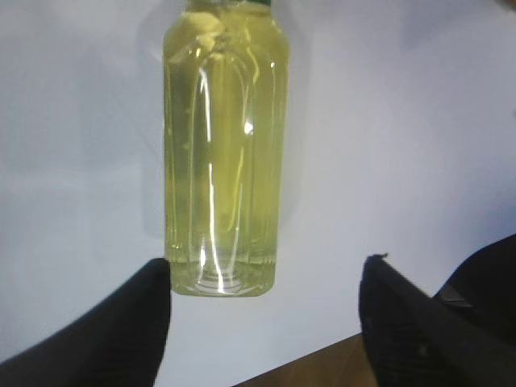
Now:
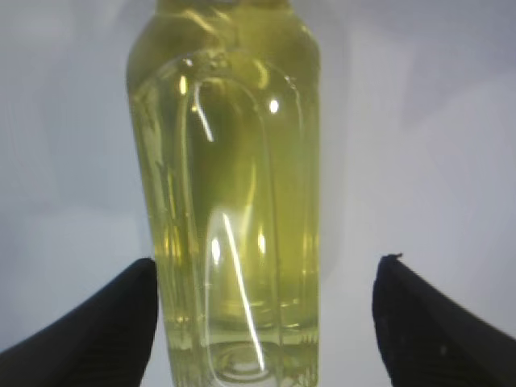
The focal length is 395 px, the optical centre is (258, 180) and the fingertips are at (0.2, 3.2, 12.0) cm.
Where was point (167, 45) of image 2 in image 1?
[192, 30]
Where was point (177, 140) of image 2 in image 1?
[191, 94]
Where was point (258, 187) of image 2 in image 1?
[242, 144]
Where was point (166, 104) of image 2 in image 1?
[188, 68]
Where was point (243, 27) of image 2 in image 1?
[242, 25]
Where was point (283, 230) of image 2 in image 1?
[257, 180]
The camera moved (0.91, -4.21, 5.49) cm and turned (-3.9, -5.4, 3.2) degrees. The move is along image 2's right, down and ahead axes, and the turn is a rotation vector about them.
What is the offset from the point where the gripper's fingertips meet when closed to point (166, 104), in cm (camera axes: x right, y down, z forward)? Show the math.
Match in image 1: (188, 68)
Lens distortion: small
Without the rotation = (188, 68) rotated by (3.9, 5.4, -3.2) degrees = (218, 43)
Parallax in y = 43 - 104 = -61 px
Pixels from centre = 43 - 180 = -137 px
Depth = (focal length * move down - pixels from centre * move ahead) / parallax = (395 * (-4.21) - (-137) * 5.49) / (-61) = (-1662.95 - (-752.13)) / (-61) = -910.82 / (-61) = 14.9 cm
Right of the camera = (x - centre x) * depth / focal length = (166 - 258) * 14.9 / 395 = -3.5 cm
Down from the camera = (y - centre y) * depth / focal length = (104 - 180) * 14.9 / 395 = -2.9 cm
From the fingertips = (right, down, depth) - fingertips = (-3.5, -2.9, 14.9) - (0.2, 3.2, 12.0) = (-3.7, -6.1, 2.9) cm
Would the fingertips close on that exact spot? no
